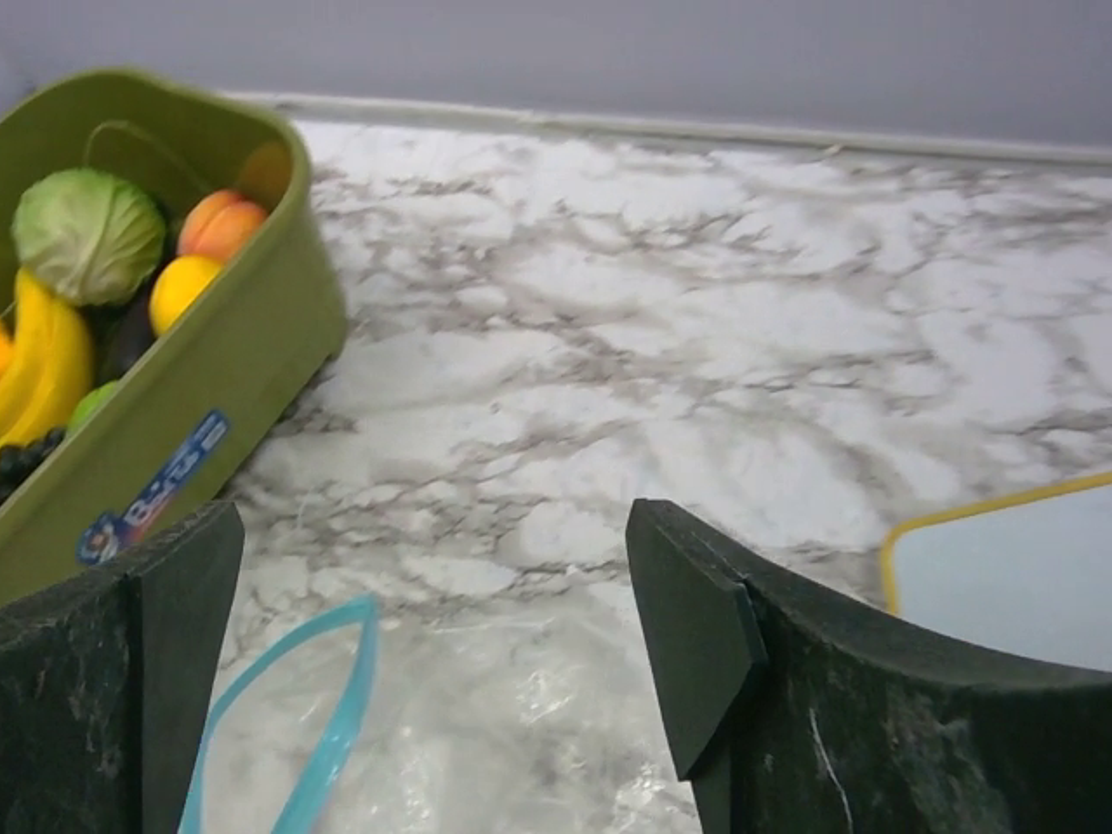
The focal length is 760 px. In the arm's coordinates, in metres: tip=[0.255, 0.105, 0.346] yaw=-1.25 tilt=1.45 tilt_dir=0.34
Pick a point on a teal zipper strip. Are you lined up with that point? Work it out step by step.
Teal zipper strip: pixel (358, 612)
Where the gripper would land if lowered straight down: (552, 765)
Offset right in the picture ≈ -0.120 m
Offset up in the picture ≈ 0.096 m
Picture right, in the arm's axes = (cos(yaw), sin(yaw)) = (cos(-1.25), sin(-1.25)) = (0.315, -0.949)
Picture up, in the arm's axes = (-sin(yaw), cos(yaw)) = (0.949, 0.315)
Move = offset right * picture right + offset up * picture up = -0.120 * (0.315, -0.949) + 0.096 * (0.949, 0.315) = (0.053, 0.144) m
Goal = tip + move = (0.255, 0.105) + (0.053, 0.144) = (0.308, 0.249) m
Distance to move = sqrt(0.053^2 + 0.144^2) = 0.153 m
Lined up (within 0.02 m)? 0.153 >= 0.02, so no
